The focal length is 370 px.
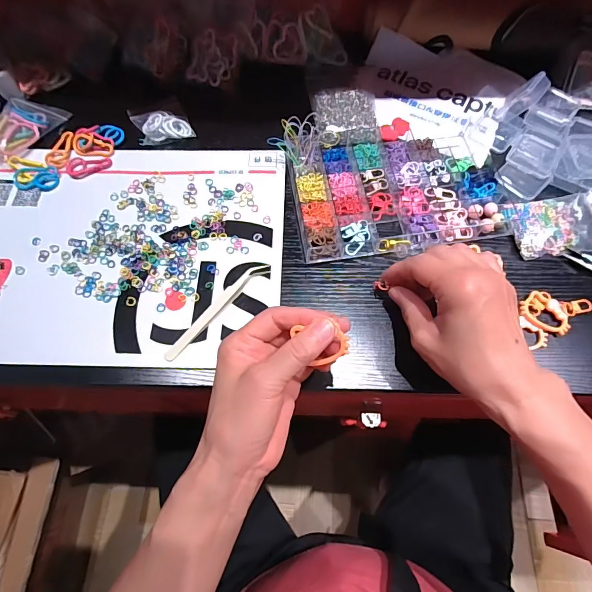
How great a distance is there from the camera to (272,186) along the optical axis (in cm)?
39.1

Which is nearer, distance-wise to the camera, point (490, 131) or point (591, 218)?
point (591, 218)

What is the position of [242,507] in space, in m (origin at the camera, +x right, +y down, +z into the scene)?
(-0.037, 0.147, 0.258)

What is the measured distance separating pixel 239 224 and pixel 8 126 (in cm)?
28.1

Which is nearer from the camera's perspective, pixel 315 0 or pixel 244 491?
pixel 244 491

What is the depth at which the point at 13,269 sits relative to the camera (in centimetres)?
36.1

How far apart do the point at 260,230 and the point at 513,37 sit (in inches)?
15.18

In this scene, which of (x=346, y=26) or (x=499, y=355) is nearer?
(x=499, y=355)

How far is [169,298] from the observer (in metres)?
0.346

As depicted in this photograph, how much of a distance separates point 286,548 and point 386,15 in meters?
0.661

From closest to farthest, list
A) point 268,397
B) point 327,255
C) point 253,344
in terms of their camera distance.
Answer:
point 268,397, point 253,344, point 327,255

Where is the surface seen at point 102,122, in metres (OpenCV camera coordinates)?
(-0.219, -0.196, 0.421)

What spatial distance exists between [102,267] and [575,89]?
0.565 m

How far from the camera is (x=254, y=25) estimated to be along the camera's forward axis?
1.454ft

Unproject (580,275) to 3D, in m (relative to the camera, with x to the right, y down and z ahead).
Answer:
(0.274, -0.020, 0.358)

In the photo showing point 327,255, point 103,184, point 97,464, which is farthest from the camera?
point 97,464

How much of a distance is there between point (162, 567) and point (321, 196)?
0.334 metres

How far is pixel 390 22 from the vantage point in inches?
17.71

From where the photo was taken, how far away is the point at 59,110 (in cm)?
43.2

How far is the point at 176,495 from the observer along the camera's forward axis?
9.78 inches

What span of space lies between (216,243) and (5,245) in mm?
209

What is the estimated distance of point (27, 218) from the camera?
0.379m

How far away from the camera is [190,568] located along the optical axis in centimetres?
24.6
